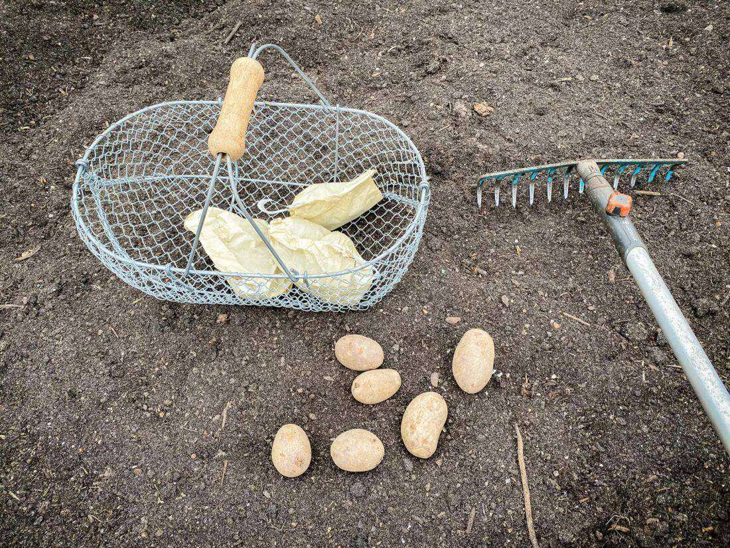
the rake neck joint at <599, 204> width across = 0.03 m.
the potato at <423, 424> long side = 0.07 m.
the potato at <423, 424> width across = 0.04 m.
